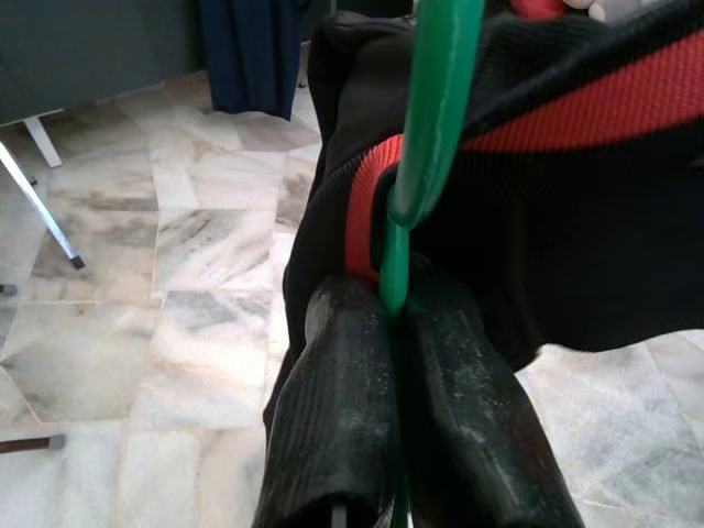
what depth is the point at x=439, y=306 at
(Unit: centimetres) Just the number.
7.3
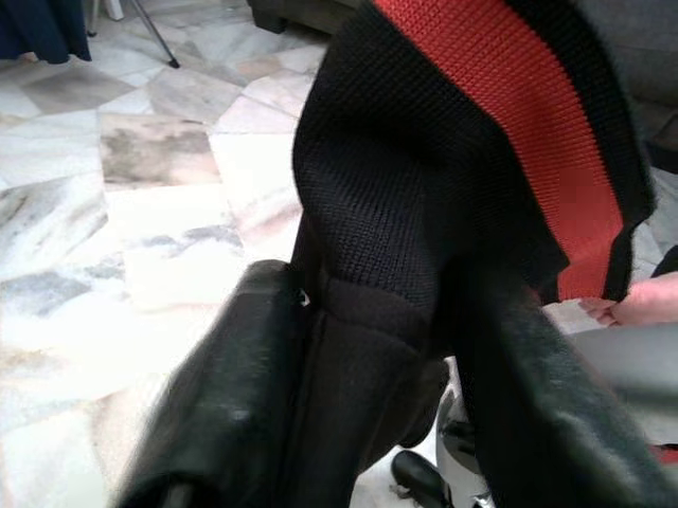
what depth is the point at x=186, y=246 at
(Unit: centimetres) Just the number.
101.9
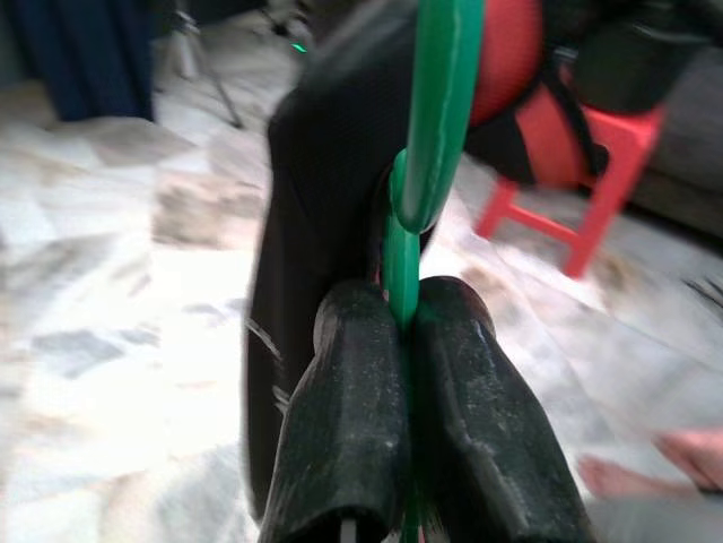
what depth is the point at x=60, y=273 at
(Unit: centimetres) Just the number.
109.2
